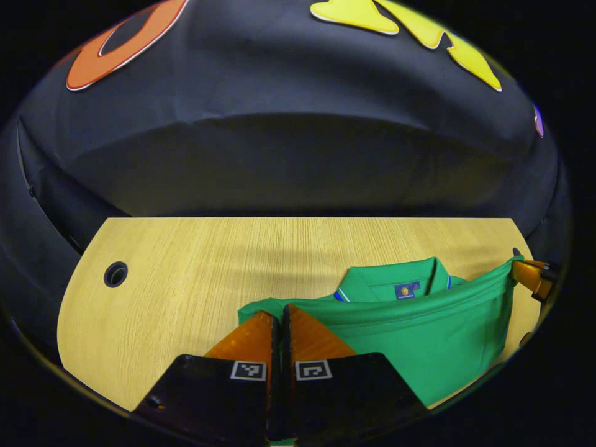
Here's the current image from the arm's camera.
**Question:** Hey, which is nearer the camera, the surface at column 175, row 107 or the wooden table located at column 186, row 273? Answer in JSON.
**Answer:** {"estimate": "surface at column 175, row 107"}

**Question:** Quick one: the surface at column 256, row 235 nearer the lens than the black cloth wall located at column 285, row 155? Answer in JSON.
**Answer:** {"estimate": false}

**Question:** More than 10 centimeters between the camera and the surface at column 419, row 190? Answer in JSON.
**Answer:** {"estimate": true}

